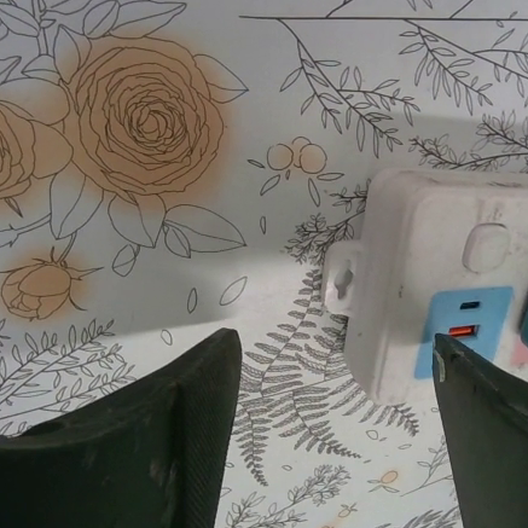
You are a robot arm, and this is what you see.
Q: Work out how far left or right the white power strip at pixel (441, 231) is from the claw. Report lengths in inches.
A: right 1.2
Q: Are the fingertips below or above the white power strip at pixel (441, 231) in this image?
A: below
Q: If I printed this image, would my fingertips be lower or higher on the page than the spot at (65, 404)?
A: higher
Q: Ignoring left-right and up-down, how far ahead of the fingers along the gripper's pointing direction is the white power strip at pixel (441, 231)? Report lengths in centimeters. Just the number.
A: 2.0
